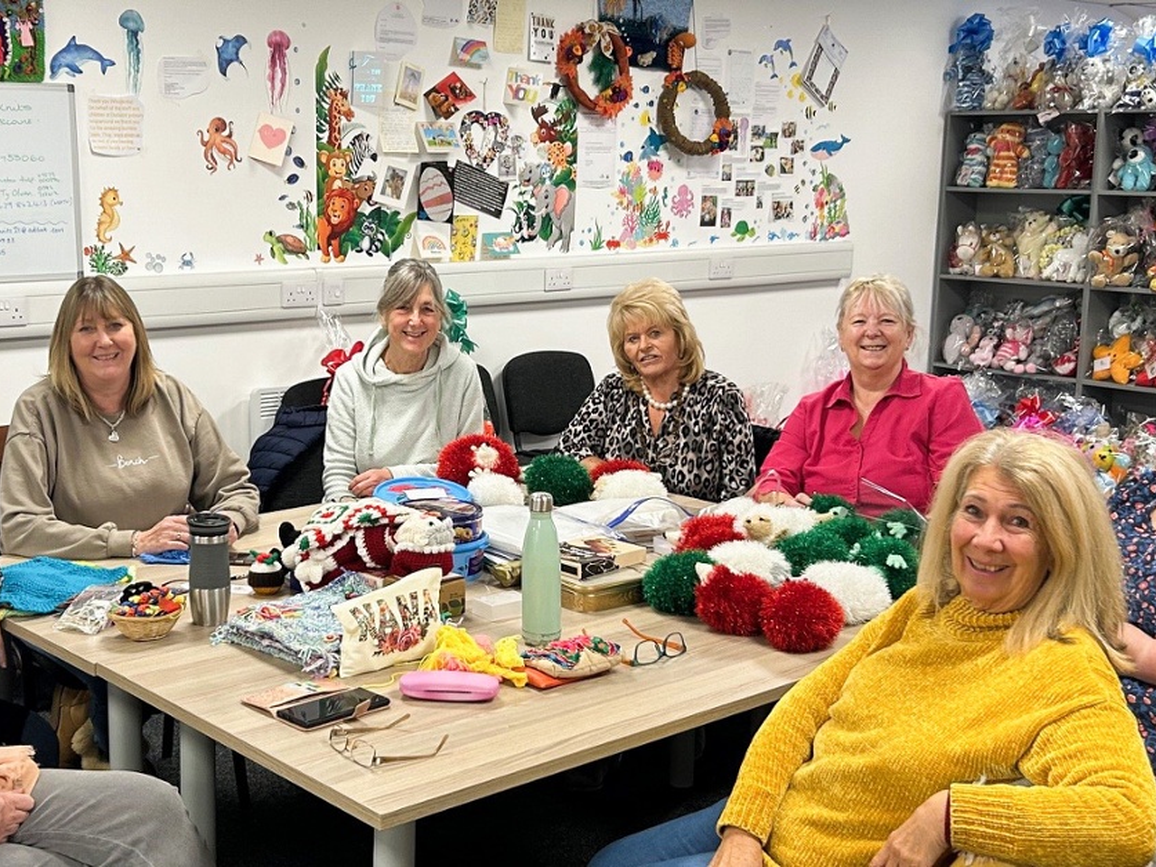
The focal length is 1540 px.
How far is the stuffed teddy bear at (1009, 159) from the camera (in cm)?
612.9
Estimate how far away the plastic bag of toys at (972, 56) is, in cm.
612.9
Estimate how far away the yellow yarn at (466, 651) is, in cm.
229.5
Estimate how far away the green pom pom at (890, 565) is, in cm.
264.1
